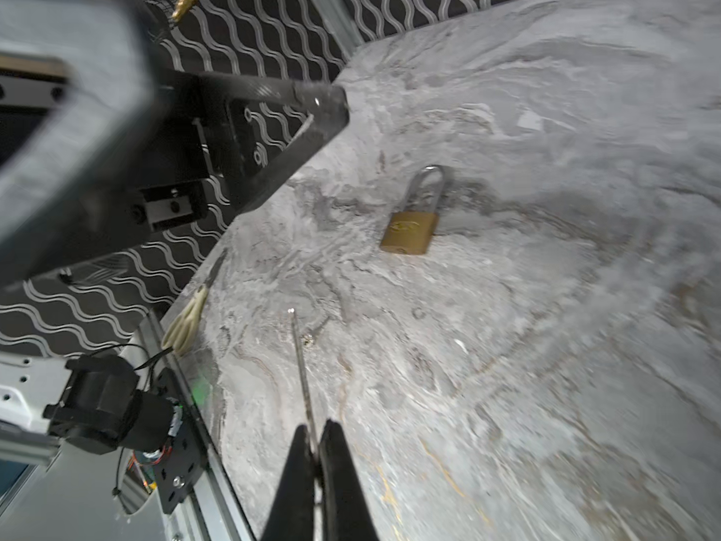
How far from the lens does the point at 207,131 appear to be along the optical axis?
157 millimetres

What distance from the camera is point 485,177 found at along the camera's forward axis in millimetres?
379

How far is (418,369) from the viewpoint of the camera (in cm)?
31.4

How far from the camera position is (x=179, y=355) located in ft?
1.715

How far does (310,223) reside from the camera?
0.510m

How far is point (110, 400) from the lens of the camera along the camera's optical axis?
0.357 m

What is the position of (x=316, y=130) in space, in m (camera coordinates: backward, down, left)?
(-0.142, -0.057, 0.020)

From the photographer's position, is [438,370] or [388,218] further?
[388,218]

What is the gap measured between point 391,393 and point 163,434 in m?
0.307

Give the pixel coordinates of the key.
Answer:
(303, 375)

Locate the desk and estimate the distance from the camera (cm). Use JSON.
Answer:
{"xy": [583, 324], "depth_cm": 26.9}

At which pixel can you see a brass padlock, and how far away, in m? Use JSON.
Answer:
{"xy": [411, 220], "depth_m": 0.385}

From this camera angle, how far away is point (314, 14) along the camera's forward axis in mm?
719

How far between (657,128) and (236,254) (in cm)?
55.3

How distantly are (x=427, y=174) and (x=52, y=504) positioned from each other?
2.453 feet

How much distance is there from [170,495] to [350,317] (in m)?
0.285

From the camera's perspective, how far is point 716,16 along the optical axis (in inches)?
13.12

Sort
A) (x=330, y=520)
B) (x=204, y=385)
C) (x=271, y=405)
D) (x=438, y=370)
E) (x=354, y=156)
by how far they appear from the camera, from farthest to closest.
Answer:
(x=354, y=156), (x=204, y=385), (x=271, y=405), (x=438, y=370), (x=330, y=520)

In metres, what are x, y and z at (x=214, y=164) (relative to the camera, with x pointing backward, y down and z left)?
(-0.162, -0.051, 0.076)

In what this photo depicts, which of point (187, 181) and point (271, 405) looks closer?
point (187, 181)
